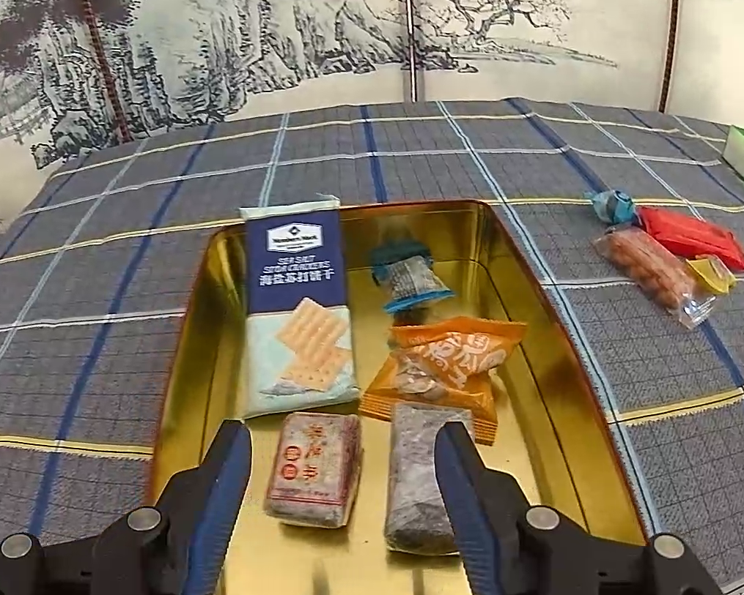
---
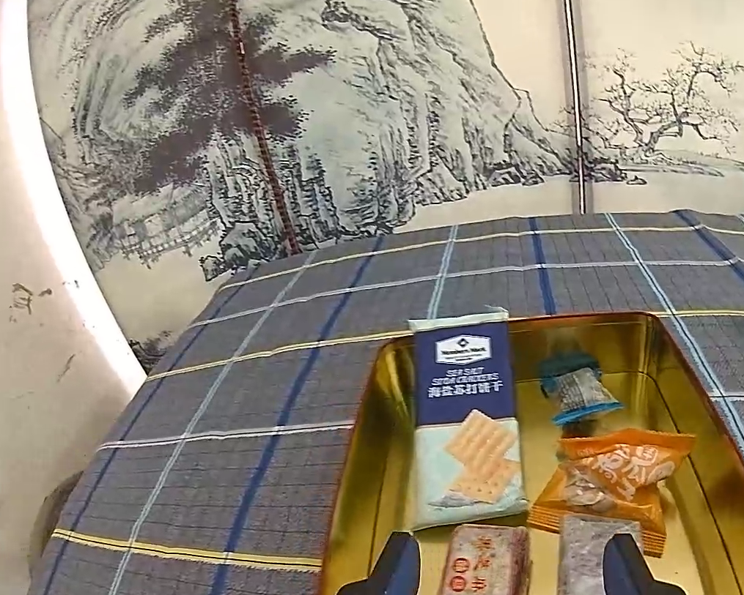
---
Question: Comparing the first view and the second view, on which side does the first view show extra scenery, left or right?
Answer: right

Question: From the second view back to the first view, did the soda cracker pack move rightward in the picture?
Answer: no

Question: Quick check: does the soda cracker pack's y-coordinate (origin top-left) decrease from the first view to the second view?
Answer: no

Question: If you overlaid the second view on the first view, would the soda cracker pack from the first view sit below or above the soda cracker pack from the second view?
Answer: above

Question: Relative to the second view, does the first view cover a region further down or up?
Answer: down

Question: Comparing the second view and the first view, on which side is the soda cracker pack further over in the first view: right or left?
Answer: left

